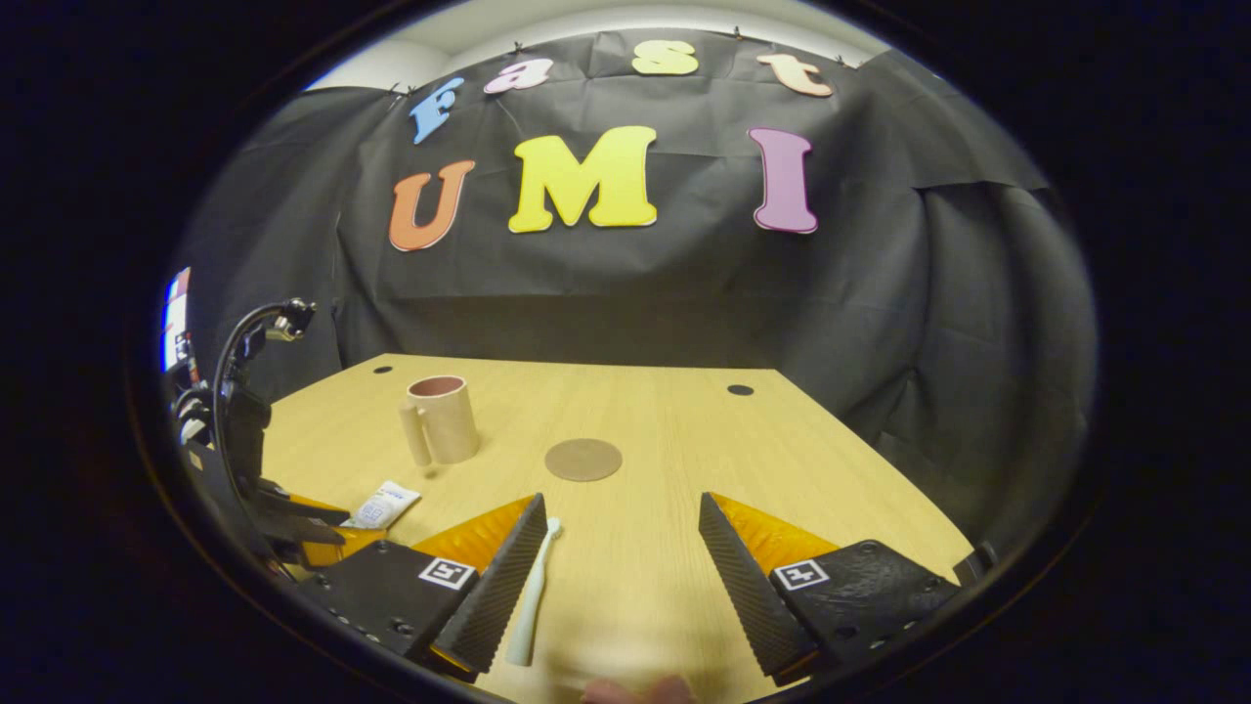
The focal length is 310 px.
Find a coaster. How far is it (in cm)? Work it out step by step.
Pixel: (582, 459)
Edges: (544, 460), (622, 460)
Span in pixels = 622 - 544 = 78 px
True span ~ 9.1 cm
Depth = focal length * true span / span in pixels = 310 * 9.1 / 78 = 36.2 cm
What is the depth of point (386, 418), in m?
0.41
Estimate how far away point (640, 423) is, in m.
0.45
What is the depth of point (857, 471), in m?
0.29
